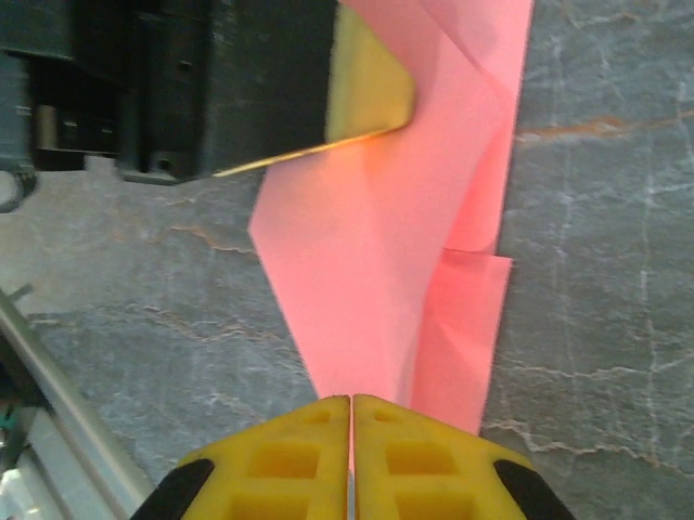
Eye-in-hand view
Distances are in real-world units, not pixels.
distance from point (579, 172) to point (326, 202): 84mm
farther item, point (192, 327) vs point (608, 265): point (192, 327)
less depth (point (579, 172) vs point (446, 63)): point (579, 172)
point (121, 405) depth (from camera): 209mm
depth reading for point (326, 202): 160mm
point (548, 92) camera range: 123mm
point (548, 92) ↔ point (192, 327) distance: 166mm
